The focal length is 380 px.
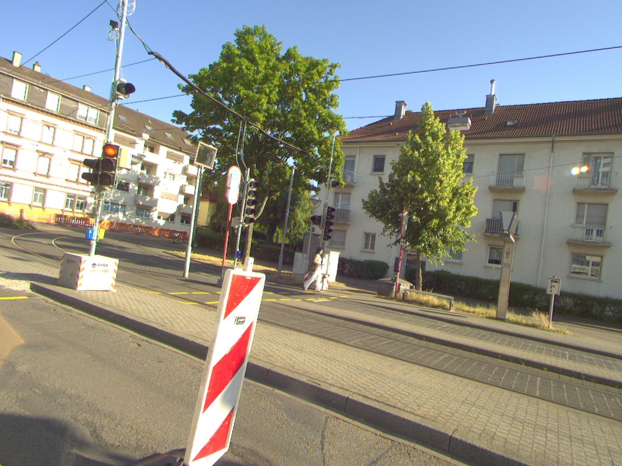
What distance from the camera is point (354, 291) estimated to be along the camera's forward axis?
16109 millimetres

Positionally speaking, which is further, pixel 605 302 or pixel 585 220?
pixel 585 220

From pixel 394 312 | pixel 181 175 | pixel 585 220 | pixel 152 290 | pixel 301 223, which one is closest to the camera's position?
pixel 152 290

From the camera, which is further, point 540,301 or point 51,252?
point 540,301

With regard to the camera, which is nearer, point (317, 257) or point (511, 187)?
point (317, 257)

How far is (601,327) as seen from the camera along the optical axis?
1599cm

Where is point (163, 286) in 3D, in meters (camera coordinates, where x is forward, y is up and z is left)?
(10.63, -1.41, 4.00)

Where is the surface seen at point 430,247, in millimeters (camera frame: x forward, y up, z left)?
(15433, -573, -4913)

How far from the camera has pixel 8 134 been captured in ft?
134

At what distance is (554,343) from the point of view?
32.3 ft

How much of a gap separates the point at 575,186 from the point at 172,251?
84.7 feet

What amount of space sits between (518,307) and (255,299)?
15.4 m

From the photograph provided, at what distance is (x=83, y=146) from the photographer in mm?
46180

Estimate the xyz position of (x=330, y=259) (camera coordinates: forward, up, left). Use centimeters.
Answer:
(1830, -122, -96)

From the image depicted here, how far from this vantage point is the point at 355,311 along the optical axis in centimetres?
1127

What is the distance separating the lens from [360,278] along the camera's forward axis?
24694 millimetres

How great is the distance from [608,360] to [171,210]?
2134 inches

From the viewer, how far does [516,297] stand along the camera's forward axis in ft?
63.3

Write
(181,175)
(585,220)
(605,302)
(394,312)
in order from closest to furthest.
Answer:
1. (394,312)
2. (605,302)
3. (585,220)
4. (181,175)

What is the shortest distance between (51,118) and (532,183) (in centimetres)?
4727

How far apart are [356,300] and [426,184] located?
4654mm

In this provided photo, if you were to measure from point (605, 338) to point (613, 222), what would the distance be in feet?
38.3

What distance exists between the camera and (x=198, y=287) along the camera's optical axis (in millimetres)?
11448
